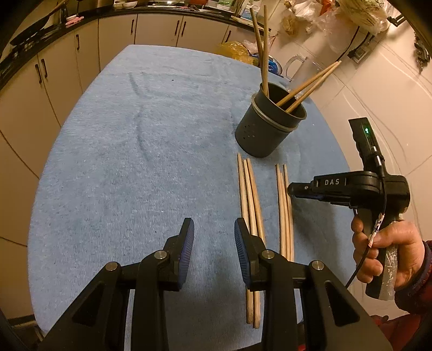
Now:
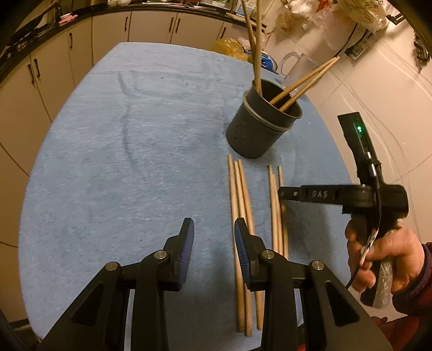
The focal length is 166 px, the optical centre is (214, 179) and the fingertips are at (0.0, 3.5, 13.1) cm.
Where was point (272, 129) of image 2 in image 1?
[279, 129]
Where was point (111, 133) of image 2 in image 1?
[125, 131]
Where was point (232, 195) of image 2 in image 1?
[241, 191]
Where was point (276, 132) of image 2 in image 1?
[283, 132]
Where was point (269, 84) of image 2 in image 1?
[274, 87]
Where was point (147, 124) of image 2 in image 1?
[159, 123]
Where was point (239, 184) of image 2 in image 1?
[248, 181]
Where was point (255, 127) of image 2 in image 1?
[263, 128]
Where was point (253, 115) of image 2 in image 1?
[261, 116]
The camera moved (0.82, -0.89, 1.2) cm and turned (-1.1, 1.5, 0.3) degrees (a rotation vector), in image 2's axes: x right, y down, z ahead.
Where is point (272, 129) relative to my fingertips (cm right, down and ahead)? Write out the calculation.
In image 1: (279, 129)
Lens distortion: small
Without the rotation = (279, 129) rotated by (1.1, -1.5, -0.3) degrees = (274, 126)
Shift in y = 126 - 129 = -3 px, too small to triangulate
Depth ≈ 19.6 cm
Right of the camera ≈ 7.3 cm
Down from the camera ≈ -6.4 cm
Offset = (right, down, depth) - fingertips = (7.3, -6.4, 19.6) - (0.0, 3.5, 13.1) = (7.3, -9.9, 6.5) cm
Between the fingers? no
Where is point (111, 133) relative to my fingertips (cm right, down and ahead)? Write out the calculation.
In image 1: (125, 131)
Lens distortion: too large to triangulate
Depth ≈ 19.2 cm
Right of the camera ≈ -14.4 cm
Down from the camera ≈ -6.4 cm
Offset = (right, down, depth) - fingertips = (-14.4, -6.4, 19.2) - (0.0, 3.5, 13.1) = (-14.4, -9.9, 6.1) cm
Between the fingers? no
